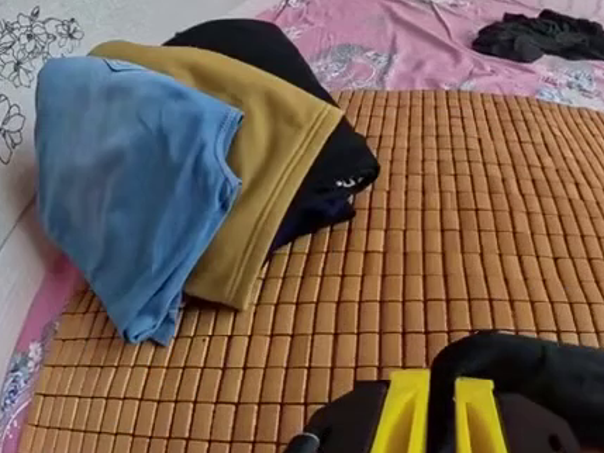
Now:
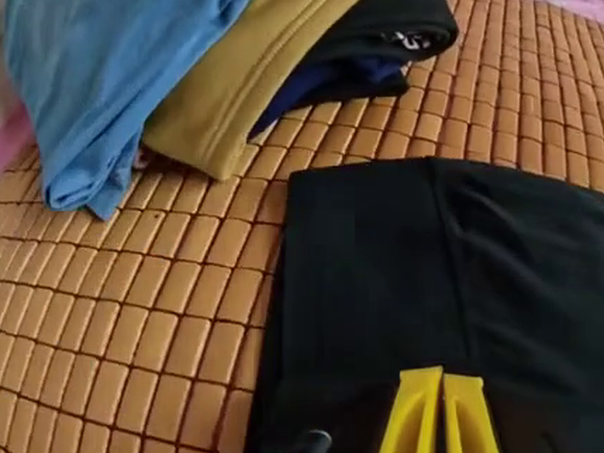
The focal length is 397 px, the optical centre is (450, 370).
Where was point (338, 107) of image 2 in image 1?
[310, 238]
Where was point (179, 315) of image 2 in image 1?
[235, 404]
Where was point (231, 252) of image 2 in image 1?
[261, 357]
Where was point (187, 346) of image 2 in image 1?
[245, 422]
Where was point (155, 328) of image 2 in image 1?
[221, 414]
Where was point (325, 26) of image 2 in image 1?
[290, 200]
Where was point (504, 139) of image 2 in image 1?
[431, 236]
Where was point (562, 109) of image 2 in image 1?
[473, 195]
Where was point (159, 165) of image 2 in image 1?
[195, 303]
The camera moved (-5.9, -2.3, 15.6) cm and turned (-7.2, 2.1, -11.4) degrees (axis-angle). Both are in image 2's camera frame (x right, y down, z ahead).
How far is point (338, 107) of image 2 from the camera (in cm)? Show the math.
Same point in image 1: (310, 238)
Lens distortion: too large to triangulate
Depth by eye ≈ 36.0 cm
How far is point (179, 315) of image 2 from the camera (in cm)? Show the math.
Same point in image 1: (235, 404)
Lens distortion: too large to triangulate
Depth by eye ≈ 25.8 cm
